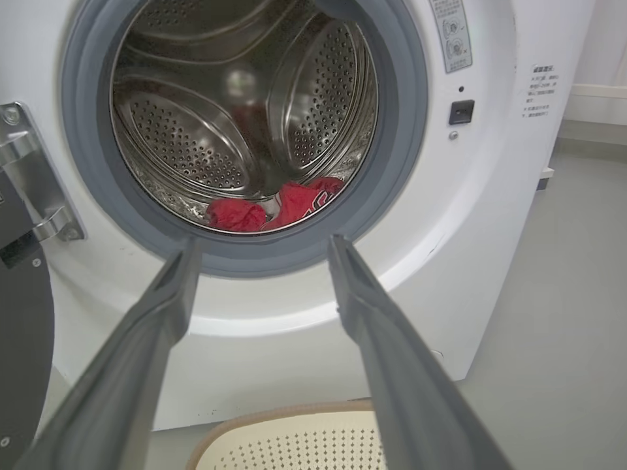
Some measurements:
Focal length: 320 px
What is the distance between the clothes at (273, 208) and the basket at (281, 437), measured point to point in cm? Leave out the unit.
35.7
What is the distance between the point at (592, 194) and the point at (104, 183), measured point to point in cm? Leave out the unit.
138.9
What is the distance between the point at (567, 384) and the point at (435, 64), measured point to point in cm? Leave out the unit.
60.5
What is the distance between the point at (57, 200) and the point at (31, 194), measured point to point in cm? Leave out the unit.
2.4
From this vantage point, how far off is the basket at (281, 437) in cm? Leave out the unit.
43.9
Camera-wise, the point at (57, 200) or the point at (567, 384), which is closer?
point at (57, 200)
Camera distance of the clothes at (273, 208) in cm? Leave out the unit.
58.7
